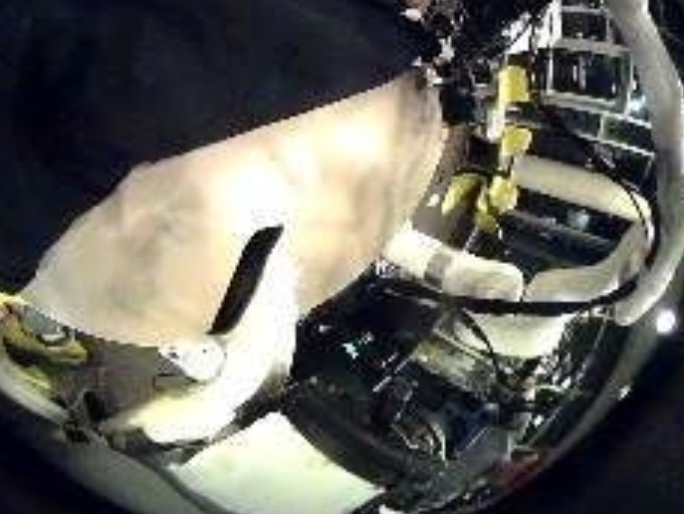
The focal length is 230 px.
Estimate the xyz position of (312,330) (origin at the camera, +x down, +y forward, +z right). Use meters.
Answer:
(0.163, 0.525, -0.059)

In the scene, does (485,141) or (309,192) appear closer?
(309,192)

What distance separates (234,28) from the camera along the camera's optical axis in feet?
0.278

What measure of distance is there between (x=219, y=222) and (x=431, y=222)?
2.782 metres

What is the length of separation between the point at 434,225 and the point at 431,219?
19.1 centimetres

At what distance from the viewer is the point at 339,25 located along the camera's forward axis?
0.441ft

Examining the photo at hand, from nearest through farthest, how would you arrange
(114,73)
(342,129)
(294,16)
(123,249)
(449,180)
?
(114,73) < (294,16) < (123,249) < (342,129) < (449,180)

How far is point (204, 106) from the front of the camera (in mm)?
110

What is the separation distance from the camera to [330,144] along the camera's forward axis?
23.2 centimetres

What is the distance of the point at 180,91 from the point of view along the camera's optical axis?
0.300ft

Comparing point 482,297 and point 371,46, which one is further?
point 482,297

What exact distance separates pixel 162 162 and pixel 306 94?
0.457 feet

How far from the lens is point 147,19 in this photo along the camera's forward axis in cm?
4.7

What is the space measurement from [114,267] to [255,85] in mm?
209

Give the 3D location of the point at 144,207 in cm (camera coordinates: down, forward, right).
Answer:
(-2.2, 14.4, -15.9)

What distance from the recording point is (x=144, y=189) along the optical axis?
0.136 metres

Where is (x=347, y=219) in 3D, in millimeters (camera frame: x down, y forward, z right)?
(-51, 326, 9)

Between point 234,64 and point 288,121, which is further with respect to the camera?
point 288,121

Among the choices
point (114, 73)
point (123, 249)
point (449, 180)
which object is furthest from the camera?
point (449, 180)

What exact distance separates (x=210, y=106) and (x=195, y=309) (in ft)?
0.727

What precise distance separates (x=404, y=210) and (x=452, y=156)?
8.026ft

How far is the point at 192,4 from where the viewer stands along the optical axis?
0.183 ft

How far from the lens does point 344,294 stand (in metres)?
0.562
